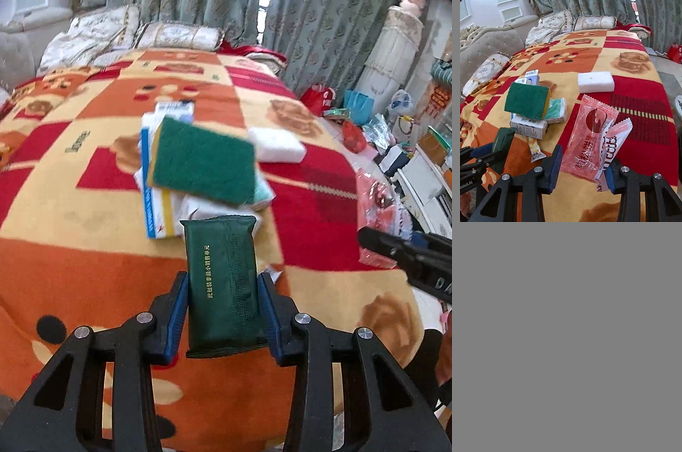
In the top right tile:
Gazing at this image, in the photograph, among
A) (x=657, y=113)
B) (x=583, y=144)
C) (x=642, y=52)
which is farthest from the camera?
(x=642, y=52)

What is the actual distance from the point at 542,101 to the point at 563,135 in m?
0.08

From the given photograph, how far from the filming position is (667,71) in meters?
0.99

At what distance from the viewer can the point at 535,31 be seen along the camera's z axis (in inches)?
57.14

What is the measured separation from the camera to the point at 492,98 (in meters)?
0.43

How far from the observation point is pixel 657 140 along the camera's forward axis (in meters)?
0.16

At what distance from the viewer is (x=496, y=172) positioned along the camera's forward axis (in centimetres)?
13.6

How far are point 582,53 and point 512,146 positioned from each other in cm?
46.0

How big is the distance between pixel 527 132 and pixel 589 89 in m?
0.17

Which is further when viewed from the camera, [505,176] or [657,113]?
[657,113]

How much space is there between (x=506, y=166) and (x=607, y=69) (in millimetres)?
391

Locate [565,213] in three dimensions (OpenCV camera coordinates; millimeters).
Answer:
(-12, 158, 120)

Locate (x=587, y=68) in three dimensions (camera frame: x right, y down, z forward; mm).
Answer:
(54, -147, 362)

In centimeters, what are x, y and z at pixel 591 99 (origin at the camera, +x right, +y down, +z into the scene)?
(2.3, -1.3, 12.4)

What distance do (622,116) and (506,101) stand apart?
24.9 centimetres

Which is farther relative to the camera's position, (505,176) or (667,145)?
(667,145)

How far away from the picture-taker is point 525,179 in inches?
2.46

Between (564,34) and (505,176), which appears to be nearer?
(505,176)

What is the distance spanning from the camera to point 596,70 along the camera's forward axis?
345 mm

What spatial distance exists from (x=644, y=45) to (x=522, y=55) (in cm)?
190.6

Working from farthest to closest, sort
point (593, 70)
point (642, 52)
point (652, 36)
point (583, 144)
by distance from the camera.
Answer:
point (652, 36) > point (642, 52) > point (593, 70) > point (583, 144)

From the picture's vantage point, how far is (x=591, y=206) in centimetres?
12.1

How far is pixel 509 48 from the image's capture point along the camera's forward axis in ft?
3.83
